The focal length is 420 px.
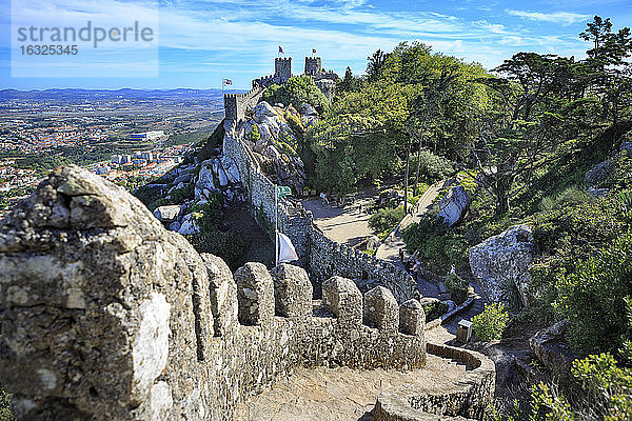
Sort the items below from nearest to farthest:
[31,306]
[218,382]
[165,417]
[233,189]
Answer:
1. [31,306]
2. [165,417]
3. [218,382]
4. [233,189]

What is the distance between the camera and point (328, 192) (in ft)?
105

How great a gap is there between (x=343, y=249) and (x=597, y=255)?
925cm

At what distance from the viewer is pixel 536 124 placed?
18453mm

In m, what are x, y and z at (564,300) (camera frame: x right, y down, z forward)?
(4.27, 1.55, 7.27)

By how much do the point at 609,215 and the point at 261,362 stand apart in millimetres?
9625

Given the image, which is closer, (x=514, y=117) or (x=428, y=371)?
(x=428, y=371)

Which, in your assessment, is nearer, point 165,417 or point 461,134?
point 165,417

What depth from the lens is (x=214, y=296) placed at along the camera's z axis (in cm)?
405

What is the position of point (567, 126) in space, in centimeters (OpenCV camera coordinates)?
(1094, -365, 1838)

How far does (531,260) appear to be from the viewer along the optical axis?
11.8 m

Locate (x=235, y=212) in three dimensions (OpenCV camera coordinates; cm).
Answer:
(-539, 11, 2825)

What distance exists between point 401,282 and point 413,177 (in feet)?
65.5

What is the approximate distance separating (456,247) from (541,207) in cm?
373

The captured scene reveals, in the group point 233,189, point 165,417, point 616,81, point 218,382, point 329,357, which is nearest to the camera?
point 165,417

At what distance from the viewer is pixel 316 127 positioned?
109ft

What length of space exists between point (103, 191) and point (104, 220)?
210 mm

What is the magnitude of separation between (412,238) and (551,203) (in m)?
6.98

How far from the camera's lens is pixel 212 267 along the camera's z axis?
4086mm

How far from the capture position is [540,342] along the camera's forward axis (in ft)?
25.5

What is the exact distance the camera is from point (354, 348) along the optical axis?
6.99m

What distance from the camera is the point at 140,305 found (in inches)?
105

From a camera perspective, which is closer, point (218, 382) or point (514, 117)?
point (218, 382)
